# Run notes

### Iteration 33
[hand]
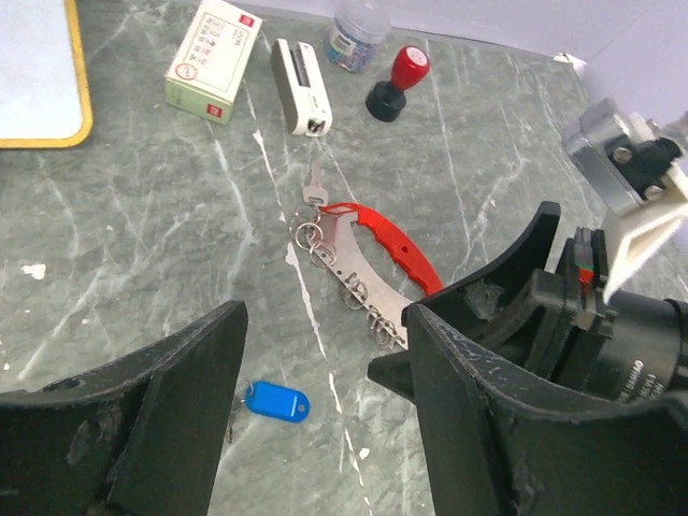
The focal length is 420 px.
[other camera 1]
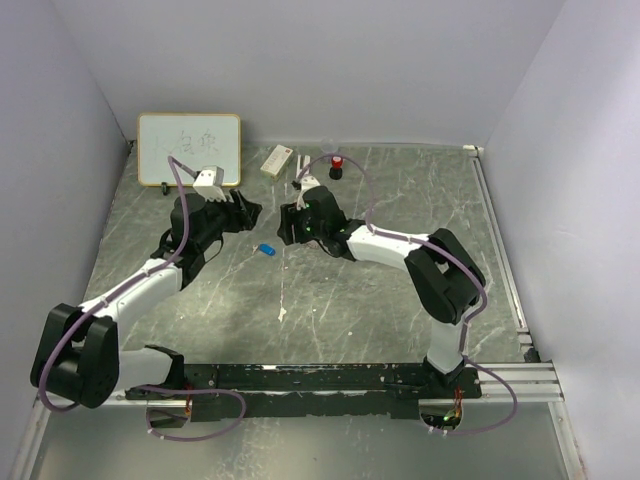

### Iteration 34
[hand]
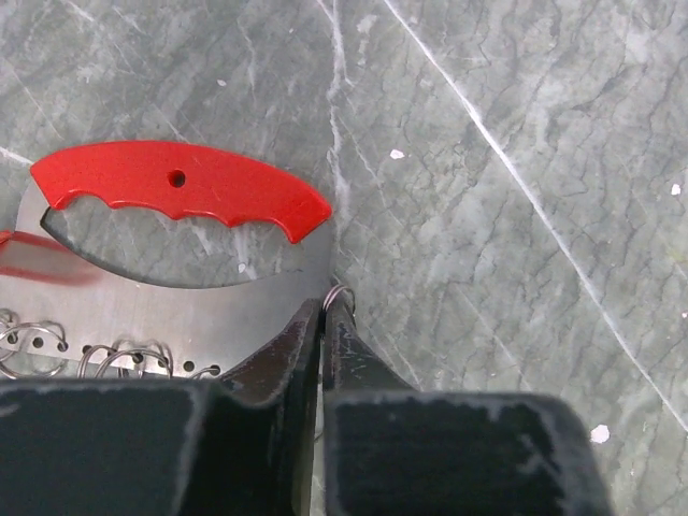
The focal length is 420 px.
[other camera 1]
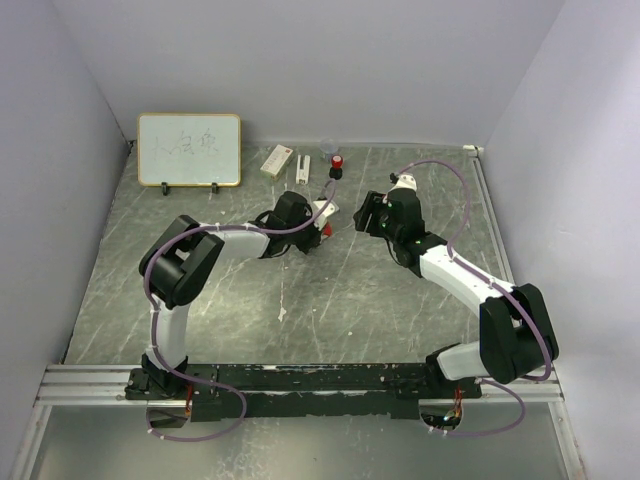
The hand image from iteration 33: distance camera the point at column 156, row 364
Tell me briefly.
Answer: I'd estimate 0.087 meters.
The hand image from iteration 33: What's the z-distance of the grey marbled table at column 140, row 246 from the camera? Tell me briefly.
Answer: Around 0.306 meters.
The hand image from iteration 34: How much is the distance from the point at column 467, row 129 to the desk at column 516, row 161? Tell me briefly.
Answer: About 0.023 meters, straight-line.
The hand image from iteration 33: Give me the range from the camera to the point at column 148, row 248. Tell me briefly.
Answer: The camera is 0.308 meters from the point at column 148, row 248.
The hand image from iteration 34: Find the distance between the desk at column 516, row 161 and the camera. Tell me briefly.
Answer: About 0.162 meters from the camera.
